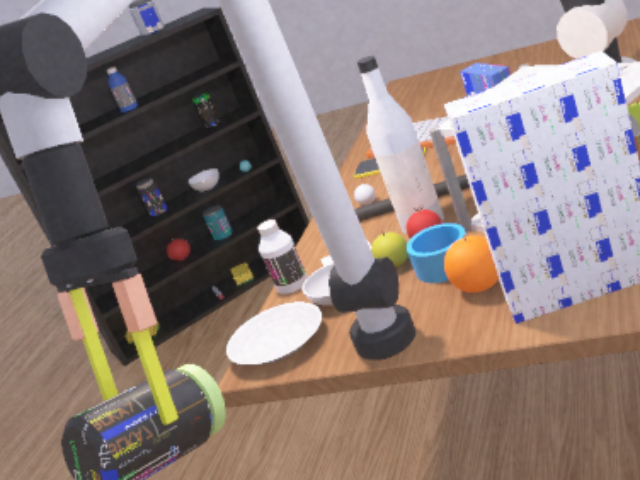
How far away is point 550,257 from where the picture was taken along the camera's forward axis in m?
1.039

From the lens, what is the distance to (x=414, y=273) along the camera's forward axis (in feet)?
4.248

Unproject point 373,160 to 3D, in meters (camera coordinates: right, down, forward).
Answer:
(0.112, -0.165, 1.753)

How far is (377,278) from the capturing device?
1.076 meters

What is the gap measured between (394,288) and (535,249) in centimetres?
19.5

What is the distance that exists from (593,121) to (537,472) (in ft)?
3.621

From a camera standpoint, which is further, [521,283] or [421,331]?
[421,331]

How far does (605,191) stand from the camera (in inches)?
39.40

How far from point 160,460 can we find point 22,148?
266mm

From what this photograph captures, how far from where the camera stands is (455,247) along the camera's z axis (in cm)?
116.1

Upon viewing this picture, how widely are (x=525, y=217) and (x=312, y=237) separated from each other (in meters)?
0.594

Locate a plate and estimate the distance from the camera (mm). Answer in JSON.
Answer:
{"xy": [274, 334], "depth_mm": 1280}

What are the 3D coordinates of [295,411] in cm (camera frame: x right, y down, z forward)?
(-6.6, 47.4, 238.1)

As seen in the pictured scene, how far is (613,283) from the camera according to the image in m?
1.056

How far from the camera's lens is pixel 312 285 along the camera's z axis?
133.3 cm

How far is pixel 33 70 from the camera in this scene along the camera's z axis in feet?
2.126

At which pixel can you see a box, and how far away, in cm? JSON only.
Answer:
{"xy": [559, 186], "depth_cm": 99.7}

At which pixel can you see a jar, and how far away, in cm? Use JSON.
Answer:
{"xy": [140, 434], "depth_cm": 67.5}

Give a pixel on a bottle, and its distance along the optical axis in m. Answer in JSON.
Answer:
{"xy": [397, 148], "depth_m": 1.337}
